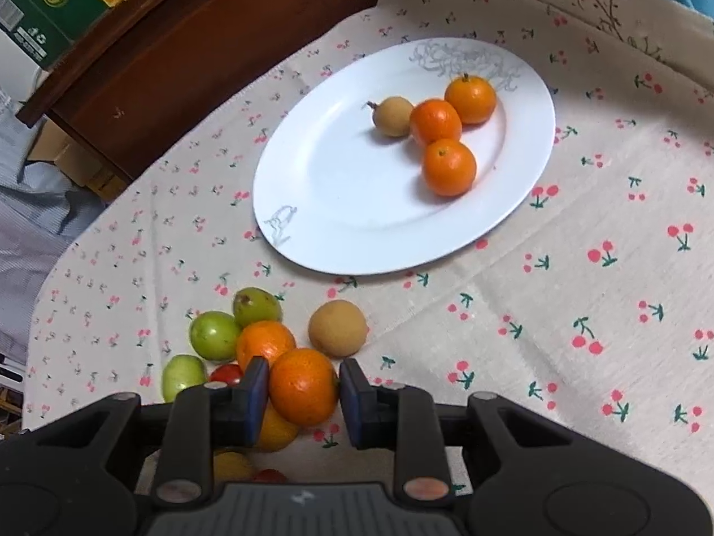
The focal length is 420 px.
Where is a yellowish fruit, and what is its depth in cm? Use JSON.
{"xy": [336, 328], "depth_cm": 19.0}
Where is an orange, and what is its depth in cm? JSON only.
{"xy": [302, 376], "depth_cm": 15.2}
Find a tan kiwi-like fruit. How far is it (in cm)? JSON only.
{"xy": [390, 113], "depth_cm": 24.4}
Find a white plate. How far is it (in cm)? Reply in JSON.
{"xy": [343, 200], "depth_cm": 25.5}
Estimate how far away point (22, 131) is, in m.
0.607
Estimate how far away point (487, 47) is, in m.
0.243
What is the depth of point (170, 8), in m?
0.352
